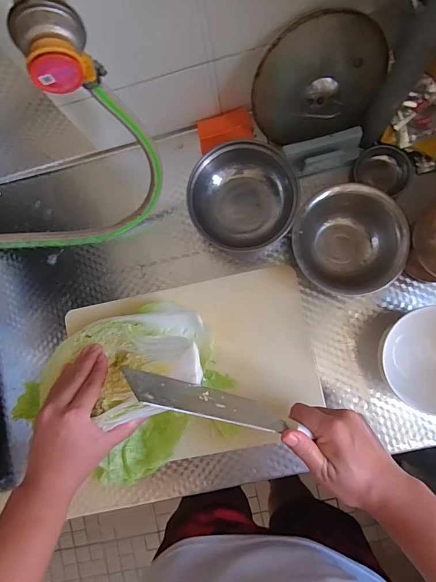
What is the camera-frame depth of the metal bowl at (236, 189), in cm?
49.3
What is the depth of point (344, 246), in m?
0.45
